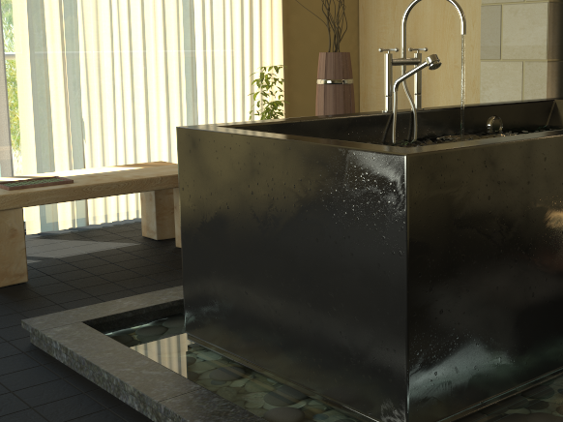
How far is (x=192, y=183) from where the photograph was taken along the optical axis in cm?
280

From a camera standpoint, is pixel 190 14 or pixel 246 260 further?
pixel 190 14

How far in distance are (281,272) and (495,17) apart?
2782 millimetres

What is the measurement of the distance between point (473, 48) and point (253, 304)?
318cm

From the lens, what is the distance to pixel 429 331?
2.13 metres

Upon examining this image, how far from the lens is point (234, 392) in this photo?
2532 mm

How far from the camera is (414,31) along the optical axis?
221 inches

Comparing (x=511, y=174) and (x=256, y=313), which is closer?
(x=511, y=174)

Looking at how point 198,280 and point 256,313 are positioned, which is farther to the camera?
point 198,280

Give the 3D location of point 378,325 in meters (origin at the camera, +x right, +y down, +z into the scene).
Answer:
(0.25, 0.29, 2.17)

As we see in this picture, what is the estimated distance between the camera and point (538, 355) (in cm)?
244

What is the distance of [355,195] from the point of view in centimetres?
217

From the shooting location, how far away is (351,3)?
235 inches

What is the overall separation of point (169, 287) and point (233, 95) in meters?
2.03

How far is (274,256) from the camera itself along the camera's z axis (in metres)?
2.49

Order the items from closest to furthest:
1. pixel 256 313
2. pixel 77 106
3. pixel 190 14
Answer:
pixel 256 313 < pixel 77 106 < pixel 190 14

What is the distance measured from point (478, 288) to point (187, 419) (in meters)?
0.82

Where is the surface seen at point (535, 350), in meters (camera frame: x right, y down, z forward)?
(0.73, 0.40, 2.42)

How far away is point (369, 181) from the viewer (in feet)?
6.97

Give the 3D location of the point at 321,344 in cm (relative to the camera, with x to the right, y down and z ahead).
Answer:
(11, 37, 237)

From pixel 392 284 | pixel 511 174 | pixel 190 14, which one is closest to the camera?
pixel 392 284

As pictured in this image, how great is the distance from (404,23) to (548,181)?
1.20m

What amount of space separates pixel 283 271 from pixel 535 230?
0.72 meters
